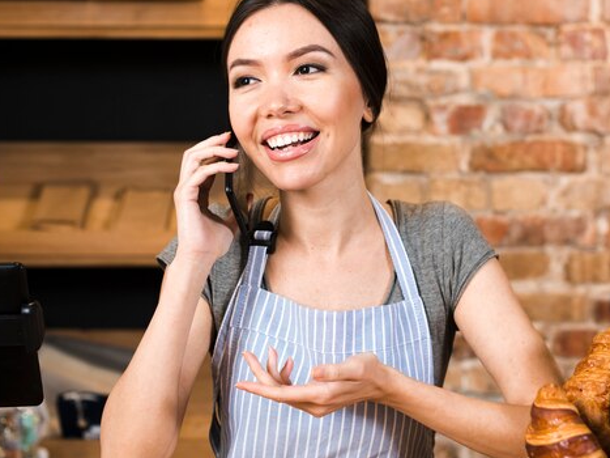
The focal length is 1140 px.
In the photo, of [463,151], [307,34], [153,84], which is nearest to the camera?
[307,34]

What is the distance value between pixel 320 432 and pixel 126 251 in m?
1.12

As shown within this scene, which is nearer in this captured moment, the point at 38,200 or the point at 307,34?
the point at 307,34

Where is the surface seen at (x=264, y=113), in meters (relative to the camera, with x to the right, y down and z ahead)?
(-0.06, -0.16, 1.62)

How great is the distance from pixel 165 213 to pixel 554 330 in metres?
0.97

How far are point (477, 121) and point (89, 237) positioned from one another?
37.1 inches

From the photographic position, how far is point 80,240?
2689mm

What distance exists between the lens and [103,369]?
9.61 ft

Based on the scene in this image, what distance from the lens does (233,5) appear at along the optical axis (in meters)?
2.69

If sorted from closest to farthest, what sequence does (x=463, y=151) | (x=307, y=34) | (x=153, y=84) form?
(x=307, y=34) → (x=463, y=151) → (x=153, y=84)

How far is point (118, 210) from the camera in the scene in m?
2.82

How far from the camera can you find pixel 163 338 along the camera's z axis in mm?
1593

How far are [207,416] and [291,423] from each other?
1062 millimetres

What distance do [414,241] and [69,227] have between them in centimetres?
119

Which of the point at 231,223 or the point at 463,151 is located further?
the point at 463,151

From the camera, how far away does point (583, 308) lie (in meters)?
2.60

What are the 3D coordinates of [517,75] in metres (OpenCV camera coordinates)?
(0.48, -0.34, 2.54)

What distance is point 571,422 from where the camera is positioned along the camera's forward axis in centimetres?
107

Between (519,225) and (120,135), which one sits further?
(120,135)

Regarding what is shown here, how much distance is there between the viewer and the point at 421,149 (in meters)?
2.58

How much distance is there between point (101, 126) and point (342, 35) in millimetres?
1524

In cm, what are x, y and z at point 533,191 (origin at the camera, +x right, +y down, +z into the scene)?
(52, -8, 257)

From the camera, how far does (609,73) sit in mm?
2528
